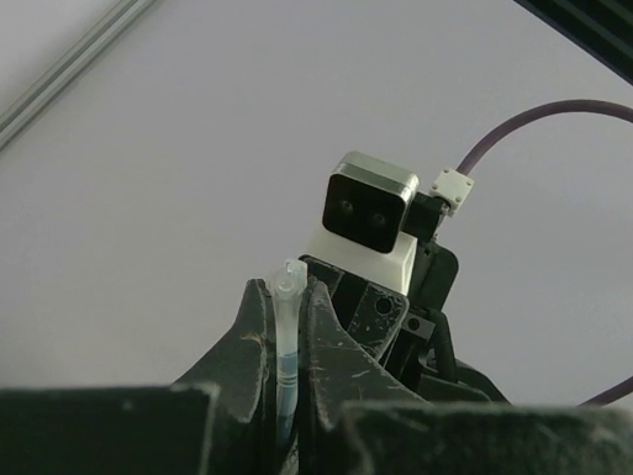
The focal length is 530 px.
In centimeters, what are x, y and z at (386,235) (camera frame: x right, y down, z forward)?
(3.5, -0.1, 27.3)

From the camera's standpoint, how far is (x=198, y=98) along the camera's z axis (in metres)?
0.794

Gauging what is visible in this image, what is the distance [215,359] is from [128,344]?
711mm

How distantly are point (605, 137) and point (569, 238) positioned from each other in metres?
0.155

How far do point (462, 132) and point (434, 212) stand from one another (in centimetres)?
53.9

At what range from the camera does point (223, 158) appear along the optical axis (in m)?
0.779

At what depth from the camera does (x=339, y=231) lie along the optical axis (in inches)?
11.02

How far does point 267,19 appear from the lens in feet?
2.654

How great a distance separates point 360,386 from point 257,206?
0.698 metres

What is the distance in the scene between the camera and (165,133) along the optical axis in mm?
787

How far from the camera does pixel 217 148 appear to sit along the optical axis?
78.1 cm

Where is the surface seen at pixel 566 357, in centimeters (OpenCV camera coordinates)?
(33.1, 15.8, 72.4)

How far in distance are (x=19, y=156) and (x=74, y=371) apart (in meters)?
0.338

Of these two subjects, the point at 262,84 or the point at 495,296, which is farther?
the point at 262,84

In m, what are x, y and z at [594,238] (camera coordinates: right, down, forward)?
(0.378, 0.001, 0.744)

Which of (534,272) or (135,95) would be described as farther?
(135,95)

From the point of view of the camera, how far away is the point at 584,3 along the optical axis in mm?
2216

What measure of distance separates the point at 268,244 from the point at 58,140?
36.4 centimetres

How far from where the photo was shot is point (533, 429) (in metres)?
0.034

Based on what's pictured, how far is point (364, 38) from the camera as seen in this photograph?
2.617 feet
